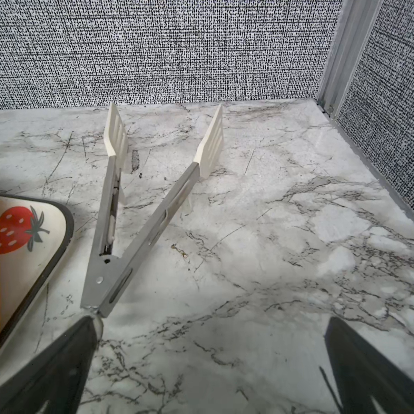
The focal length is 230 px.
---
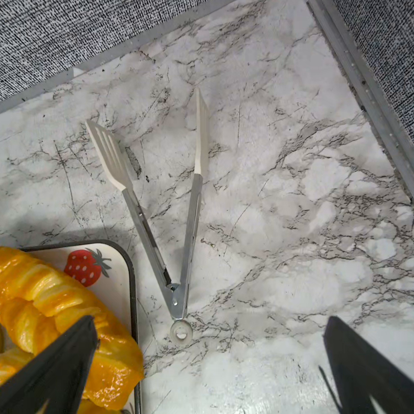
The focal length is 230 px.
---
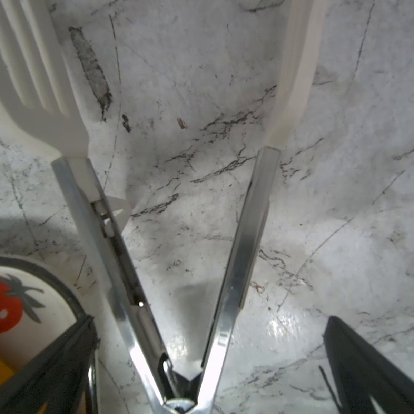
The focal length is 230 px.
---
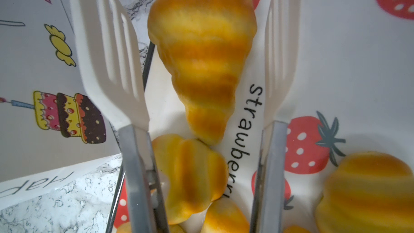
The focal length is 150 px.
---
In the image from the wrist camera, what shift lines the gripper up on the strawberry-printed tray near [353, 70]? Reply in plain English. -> Move the gripper 0.114 m right and 0.073 m up.
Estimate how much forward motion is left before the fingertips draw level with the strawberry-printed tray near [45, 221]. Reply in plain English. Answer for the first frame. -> 0.127 m along the approach axis.
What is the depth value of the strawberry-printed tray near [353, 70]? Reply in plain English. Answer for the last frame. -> It's about 0.120 m away.
